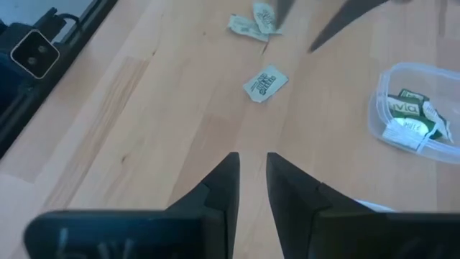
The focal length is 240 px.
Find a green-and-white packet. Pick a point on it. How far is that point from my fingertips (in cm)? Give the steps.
Where the fingertips would meet: pixel (253, 169), depth ≈ 10.9 cm
Green-and-white packet: pixel (267, 82), depth ≈ 30.5 cm
Forward = object depth − fingertip depth = 30.5 − 10.9 = 19.6 cm
Right of the fingertips ≈ 3.8 cm
Down from the fingertips ≈ -7.9 cm
Straight-line distance = √(forward² + right² + down²) = √(19.6² + 3.8² + (-7.9)²) = 21.5 cm
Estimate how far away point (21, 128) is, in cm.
26.4
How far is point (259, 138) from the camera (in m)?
0.276
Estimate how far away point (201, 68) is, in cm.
30.7
